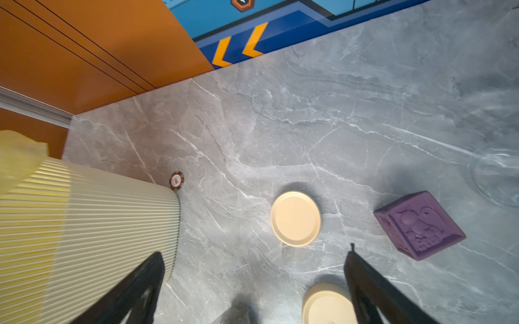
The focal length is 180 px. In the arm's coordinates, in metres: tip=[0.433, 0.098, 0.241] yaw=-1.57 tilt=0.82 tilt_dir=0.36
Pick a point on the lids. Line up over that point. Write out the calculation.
Lids: pixel (295, 218)
Where the gripper would land: (301, 231)
Error right in the picture ≈ -0.009 m
Error up in the picture ≈ 0.018 m
Picture right, in the arm's axes = (cos(yaw), sin(yaw)) = (cos(-1.57), sin(-1.57)) = (0.001, -1.000)
Picture up, in the arm's axes = (-sin(yaw), cos(yaw)) = (1.000, 0.001)
Move = error right × picture right + error up × picture up = -0.009 × (0.001, -1.000) + 0.018 × (1.000, 0.001) = (0.018, 0.009) m
Target = tip + move = (0.433, 0.098) + (0.018, 0.009) = (0.451, 0.107) m
Length of the move = √(0.018² + 0.009²) = 0.02012 m
Lined up before the move (within 0.02 m)? 0.02012 ≥ 0.02, so no
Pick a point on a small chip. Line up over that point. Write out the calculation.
Small chip: pixel (176, 180)
Where the gripper would land: (301, 231)
Error right in the picture ≈ -0.274 m
Error up in the picture ≈ 0.091 m
Picture right, in the arm's axes = (cos(yaw), sin(yaw)) = (cos(-1.57), sin(-1.57)) = (0.001, -1.000)
Picture up, in the arm's axes = (-sin(yaw), cos(yaw)) = (1.000, 0.001)
Move = error right × picture right + error up × picture up = -0.274 × (0.001, -1.000) + 0.091 × (1.000, 0.001) = (0.091, 0.274) m
Target = tip + move = (0.433, 0.098) + (0.091, 0.274) = (0.524, 0.372) m
Length of the move = √(0.091² + 0.274²) = 0.289 m
Lined up before the move (within 0.02 m)? 0.289 ≥ 0.02, so no
